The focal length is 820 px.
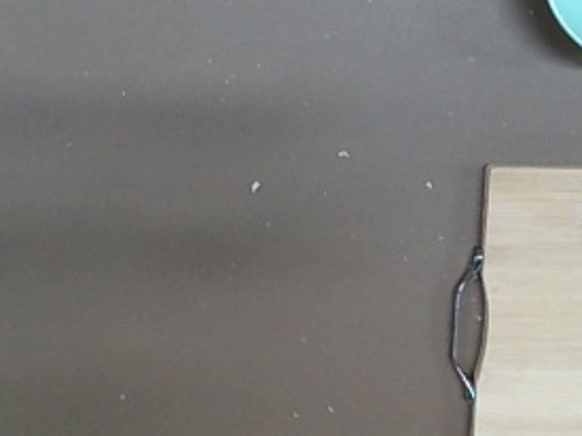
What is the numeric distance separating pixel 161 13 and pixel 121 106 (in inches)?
2.81

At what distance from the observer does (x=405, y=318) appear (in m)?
0.603

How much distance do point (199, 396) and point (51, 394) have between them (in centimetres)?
11.3

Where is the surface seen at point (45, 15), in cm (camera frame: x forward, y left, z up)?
(56.7, 17.0, 14.1)

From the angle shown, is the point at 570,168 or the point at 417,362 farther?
the point at 417,362

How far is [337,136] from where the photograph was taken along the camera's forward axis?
0.573 metres

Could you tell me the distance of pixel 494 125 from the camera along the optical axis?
56.4 cm

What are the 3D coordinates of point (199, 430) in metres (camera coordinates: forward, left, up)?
(0.636, 0.068, -0.160)

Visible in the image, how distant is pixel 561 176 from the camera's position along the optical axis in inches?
21.94

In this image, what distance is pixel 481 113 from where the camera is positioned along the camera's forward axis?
1.846 feet

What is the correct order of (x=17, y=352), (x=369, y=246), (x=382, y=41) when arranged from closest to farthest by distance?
(x=382, y=41) → (x=369, y=246) → (x=17, y=352)

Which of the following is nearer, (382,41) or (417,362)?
(382,41)

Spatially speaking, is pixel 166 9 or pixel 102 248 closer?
pixel 166 9

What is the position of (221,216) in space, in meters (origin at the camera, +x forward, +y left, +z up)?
(0.594, 0.050, 0.002)

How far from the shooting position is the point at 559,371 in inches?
23.30

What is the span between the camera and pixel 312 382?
0.620m

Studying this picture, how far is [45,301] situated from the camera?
2.030 feet

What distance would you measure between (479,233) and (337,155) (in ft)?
0.381

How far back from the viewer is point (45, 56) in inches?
22.58

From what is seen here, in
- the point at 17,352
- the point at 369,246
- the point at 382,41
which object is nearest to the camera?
the point at 382,41

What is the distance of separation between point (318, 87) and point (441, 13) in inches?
3.87

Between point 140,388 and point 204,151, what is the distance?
0.619 ft

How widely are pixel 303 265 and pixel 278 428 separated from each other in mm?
130
